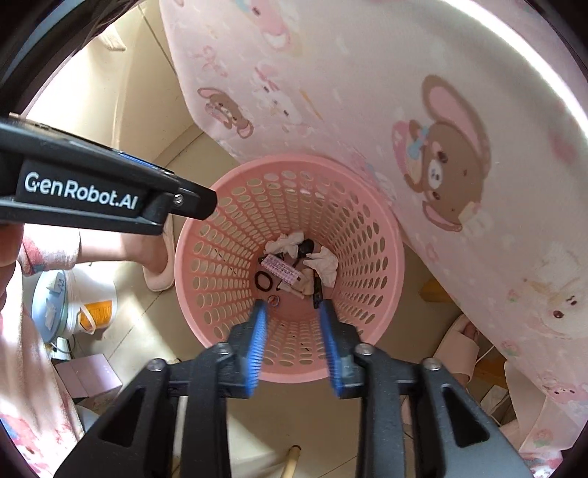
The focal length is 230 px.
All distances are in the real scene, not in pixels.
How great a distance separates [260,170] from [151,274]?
35.0cm

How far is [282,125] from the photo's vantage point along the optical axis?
0.748ft

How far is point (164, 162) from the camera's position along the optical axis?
47.8 centimetres

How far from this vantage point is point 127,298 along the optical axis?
44.4 cm

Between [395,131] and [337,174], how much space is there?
0.150 m

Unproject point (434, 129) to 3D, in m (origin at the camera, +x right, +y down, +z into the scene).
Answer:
(0.055, -0.046, 0.066)

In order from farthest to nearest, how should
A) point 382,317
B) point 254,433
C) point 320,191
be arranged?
point 254,433 → point 320,191 → point 382,317

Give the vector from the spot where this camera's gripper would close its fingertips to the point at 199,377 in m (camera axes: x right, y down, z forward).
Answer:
(-0.032, 0.006, -0.069)

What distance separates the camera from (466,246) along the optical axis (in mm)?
104

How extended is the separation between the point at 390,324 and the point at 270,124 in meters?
0.402

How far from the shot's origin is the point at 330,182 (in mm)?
258

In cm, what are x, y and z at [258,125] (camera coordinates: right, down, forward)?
(-4.5, -15.5, 25.5)

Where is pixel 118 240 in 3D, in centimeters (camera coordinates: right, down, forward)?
(-29.8, -1.2, 29.9)

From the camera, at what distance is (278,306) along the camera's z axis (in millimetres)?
423

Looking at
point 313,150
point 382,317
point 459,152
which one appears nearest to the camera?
point 459,152

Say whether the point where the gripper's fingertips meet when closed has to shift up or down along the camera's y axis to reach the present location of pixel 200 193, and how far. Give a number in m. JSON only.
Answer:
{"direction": "up", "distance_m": 0.066}

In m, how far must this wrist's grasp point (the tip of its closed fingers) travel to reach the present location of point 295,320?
0.297

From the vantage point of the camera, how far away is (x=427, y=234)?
5.99 inches

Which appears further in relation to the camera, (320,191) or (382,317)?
(320,191)

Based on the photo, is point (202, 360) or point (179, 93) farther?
point (179, 93)

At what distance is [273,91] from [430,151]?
155 mm

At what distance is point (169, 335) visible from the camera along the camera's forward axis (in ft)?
1.398

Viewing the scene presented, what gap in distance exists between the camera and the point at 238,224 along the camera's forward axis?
0.318m

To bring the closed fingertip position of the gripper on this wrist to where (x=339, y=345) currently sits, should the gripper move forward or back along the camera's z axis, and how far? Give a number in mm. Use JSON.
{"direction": "back", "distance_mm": 46}

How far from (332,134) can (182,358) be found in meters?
0.506

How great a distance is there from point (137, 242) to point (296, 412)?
46.0 cm

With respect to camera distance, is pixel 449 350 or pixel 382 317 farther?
pixel 449 350
